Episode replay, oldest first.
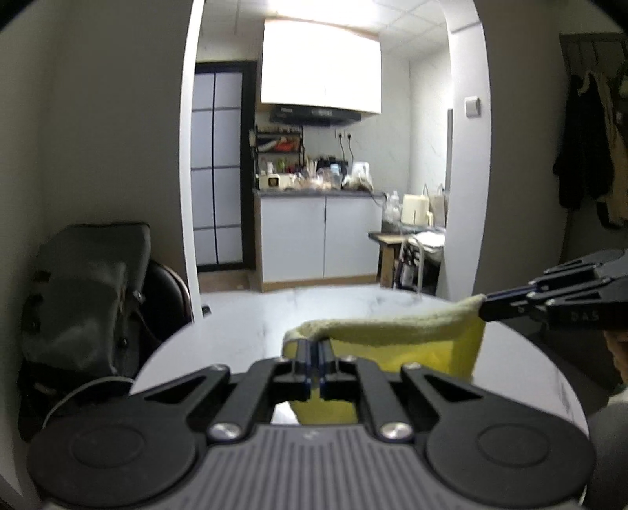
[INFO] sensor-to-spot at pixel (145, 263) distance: 61 cm
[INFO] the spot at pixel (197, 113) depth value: 205 cm
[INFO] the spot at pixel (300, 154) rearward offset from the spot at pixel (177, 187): 159 cm
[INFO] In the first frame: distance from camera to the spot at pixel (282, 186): 201 cm
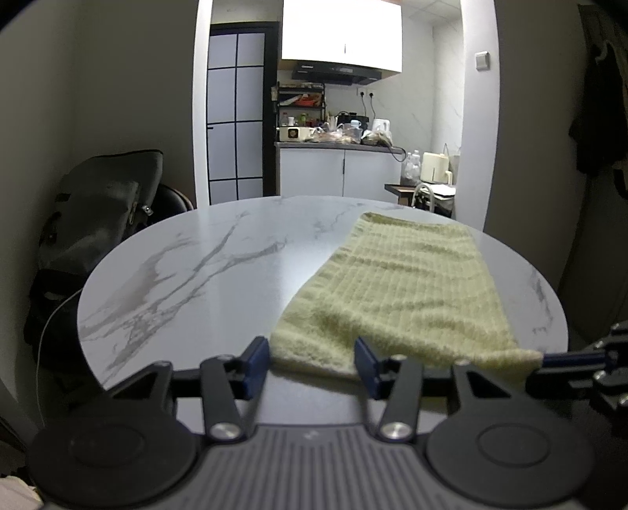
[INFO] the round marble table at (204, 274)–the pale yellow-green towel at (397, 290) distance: 18 cm
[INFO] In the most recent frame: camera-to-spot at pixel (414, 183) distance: 225 cm
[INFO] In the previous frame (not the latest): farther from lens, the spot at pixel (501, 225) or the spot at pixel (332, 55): the spot at pixel (332, 55)
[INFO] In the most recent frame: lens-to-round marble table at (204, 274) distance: 26 cm
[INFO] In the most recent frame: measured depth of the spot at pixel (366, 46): 170 cm
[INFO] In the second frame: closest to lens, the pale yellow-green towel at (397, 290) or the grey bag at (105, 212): the pale yellow-green towel
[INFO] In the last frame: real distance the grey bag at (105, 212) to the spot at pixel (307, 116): 207 cm
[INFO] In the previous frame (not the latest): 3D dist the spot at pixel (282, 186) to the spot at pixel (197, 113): 107 cm
